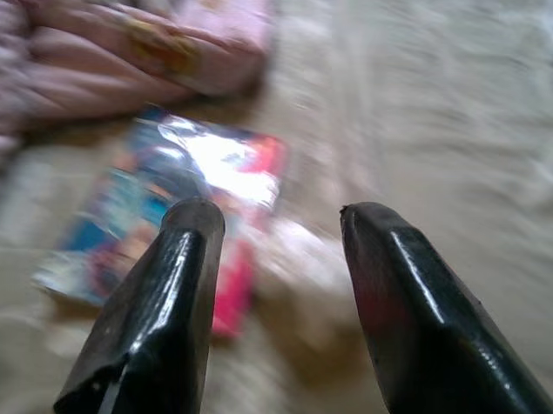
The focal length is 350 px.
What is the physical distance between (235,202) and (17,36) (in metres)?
0.281

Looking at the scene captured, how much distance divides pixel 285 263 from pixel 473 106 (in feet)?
1.236

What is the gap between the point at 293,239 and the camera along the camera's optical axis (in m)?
0.264

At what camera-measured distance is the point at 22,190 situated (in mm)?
329

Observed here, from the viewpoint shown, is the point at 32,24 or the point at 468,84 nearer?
the point at 32,24

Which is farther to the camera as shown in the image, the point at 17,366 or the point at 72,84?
the point at 72,84

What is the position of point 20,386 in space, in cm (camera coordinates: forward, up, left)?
(23.9, -12.2, 17.3)

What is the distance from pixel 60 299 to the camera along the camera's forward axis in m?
0.269

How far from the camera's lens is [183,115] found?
0.396m

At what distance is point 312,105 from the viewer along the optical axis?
432 mm

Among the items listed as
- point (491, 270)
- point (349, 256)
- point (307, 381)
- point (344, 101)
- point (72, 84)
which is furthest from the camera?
point (344, 101)

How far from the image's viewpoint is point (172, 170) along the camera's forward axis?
343 mm

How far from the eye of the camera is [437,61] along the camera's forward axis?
20.66 inches

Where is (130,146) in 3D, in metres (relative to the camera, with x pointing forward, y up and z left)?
(0.353, 0.061, 0.149)

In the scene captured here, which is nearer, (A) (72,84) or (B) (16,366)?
(B) (16,366)

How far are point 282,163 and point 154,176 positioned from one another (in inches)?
5.06

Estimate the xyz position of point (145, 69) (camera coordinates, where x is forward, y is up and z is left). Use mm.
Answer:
(384, 152, 145)

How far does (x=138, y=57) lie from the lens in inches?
14.96

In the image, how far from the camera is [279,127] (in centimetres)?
40.3

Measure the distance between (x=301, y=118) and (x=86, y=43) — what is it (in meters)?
0.247

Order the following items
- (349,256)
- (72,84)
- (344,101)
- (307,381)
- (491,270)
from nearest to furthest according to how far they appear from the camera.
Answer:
1. (349,256)
2. (307,381)
3. (491,270)
4. (72,84)
5. (344,101)

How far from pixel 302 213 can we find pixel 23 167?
27.8 centimetres

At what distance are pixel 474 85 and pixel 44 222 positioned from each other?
0.555m
